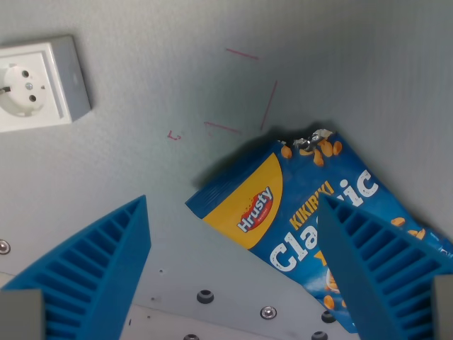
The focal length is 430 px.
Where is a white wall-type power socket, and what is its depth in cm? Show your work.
Pixel: (43, 92)
Edge pixels: (32, 43), (46, 125)
Span in pixels = √((46 - 32)² + (125 - 43)²) = 83 px
Real span ≈ 6.2 cm
Depth = focal length × real span / span in pixels = 430 × 6.2 / 83 = 32.1 cm
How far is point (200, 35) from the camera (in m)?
0.351
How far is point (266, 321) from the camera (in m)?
0.467
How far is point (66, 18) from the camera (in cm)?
34.6
